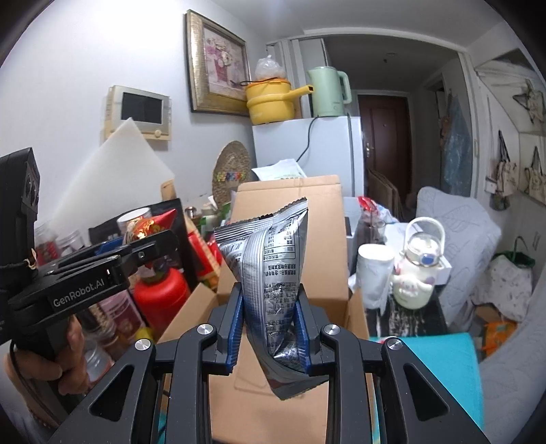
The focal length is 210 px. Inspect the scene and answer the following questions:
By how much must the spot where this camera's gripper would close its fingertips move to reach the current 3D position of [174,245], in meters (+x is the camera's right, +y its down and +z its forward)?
(-0.076, -0.027, 0.027)

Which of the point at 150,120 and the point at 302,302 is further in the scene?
the point at 150,120

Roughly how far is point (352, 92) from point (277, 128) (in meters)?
3.011

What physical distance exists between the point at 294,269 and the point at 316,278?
0.250 m

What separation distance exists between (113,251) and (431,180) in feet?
10.945

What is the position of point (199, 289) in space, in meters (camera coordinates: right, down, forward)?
(-0.119, 0.097, 0.340)

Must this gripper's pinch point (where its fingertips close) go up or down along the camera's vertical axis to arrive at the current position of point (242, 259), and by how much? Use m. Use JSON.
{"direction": "up", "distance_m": 0.023}

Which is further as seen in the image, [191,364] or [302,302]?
[302,302]

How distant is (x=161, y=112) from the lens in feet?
1.648

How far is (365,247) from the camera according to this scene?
39.8 cm

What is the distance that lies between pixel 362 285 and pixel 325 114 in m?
0.727

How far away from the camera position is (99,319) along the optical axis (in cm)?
24.0

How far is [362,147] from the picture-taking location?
31.21 inches

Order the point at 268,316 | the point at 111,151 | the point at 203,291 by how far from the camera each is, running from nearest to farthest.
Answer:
the point at 268,316
the point at 203,291
the point at 111,151

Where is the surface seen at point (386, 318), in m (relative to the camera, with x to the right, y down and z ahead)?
(0.248, 0.179, 0.366)

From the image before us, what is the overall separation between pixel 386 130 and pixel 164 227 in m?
3.835

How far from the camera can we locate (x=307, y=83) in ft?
4.002

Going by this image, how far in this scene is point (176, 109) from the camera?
584mm

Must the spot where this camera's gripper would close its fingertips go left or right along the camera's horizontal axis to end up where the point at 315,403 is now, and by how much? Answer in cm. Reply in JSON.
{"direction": "right", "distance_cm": 6.7}

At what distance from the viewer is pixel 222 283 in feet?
1.219

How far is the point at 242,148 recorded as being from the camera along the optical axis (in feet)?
2.226

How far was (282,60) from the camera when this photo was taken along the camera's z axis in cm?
116.3

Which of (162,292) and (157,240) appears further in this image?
(162,292)

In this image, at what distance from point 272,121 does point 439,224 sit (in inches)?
31.56

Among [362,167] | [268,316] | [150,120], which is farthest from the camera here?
[362,167]

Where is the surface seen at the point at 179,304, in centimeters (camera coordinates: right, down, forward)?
(-14.5, 11.5, 30.9)

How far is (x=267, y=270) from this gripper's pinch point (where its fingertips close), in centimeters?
3.5
